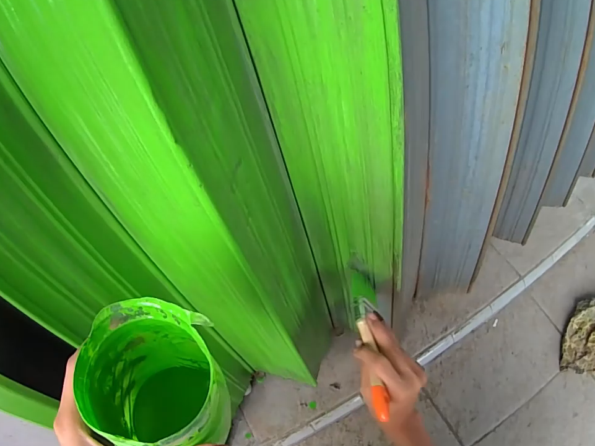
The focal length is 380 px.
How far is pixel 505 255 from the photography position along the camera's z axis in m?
0.70

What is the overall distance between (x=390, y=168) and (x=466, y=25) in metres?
0.16

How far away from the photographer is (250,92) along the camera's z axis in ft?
0.94

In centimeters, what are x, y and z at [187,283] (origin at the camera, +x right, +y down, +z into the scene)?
(-11.6, 6.2, 38.7)

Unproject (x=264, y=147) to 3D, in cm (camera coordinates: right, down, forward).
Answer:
(-2.8, -6.5, 32.3)

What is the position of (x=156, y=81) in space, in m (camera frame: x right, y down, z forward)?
(-0.075, -0.077, 0.185)

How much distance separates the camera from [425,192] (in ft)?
1.54

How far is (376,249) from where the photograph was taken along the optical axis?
0.42 meters

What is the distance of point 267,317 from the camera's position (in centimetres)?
39.8

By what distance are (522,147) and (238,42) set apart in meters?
0.46

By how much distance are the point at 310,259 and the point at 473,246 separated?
0.28 m

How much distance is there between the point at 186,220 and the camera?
0.27 m

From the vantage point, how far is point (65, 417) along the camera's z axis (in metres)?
0.17

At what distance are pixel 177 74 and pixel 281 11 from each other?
92 mm

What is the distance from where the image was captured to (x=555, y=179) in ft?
2.07

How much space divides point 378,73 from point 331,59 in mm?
35

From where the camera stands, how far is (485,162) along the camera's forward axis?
1.389 feet
